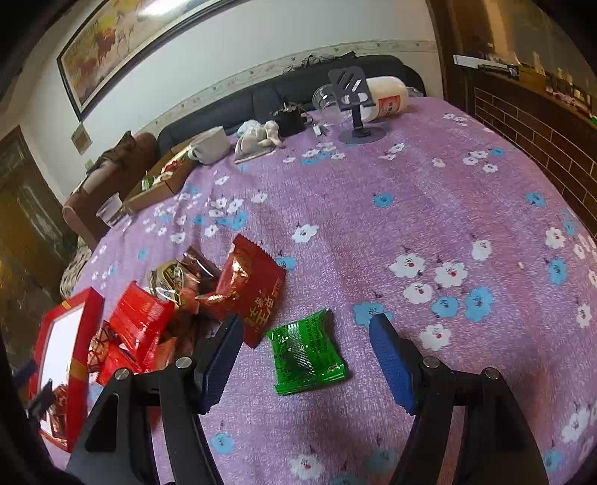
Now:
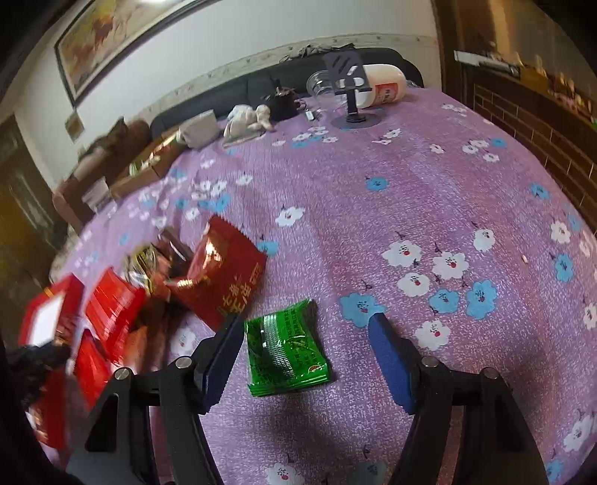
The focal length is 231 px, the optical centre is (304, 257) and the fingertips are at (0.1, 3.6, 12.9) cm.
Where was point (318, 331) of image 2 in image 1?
[335, 336]
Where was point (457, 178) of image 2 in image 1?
[457, 192]
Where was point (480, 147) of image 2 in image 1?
[480, 158]
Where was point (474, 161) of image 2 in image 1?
[473, 173]
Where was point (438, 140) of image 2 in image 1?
[440, 153]
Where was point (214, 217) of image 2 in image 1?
[238, 237]
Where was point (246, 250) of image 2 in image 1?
[267, 266]
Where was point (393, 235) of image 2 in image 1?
[399, 249]
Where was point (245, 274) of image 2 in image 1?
[268, 288]
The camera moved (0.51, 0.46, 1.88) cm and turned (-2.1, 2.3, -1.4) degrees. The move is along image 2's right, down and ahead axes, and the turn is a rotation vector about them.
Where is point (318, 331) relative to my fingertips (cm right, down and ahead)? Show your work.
Match in image 1: (335, 336)
Lens distortion: small
With the camera's turn undone = (335, 336) rotated by (2.1, -2.3, 1.4) degrees = (323, 327)
Disparity in x = 323 - 318 = 5 px, too small to triangulate
Estimated depth ≈ 12.5 cm
Right of the camera ≈ 0.8 cm
Down from the camera ≈ 4.2 cm
From the fingertips = (right, down, depth) - fingertips = (0.8, 4.2, 12.5) - (0.1, 3.6, 12.9) = (0.7, 0.6, -0.4) cm
If I closed now, would that point be between the fingertips? yes
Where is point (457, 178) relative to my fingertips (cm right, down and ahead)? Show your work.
Match in image 1: (457, 192)
Lens distortion: too large to triangulate
Estimated depth ≈ 16.7 cm
Right of the camera ≈ 13.9 cm
Down from the camera ≈ -7.1 cm
From the fingertips = (right, down, depth) - fingertips = (13.9, -7.1, 16.7) - (0.1, 3.6, 12.9) = (13.8, -10.7, 3.8) cm
If I closed now, would that point be between the fingertips? no
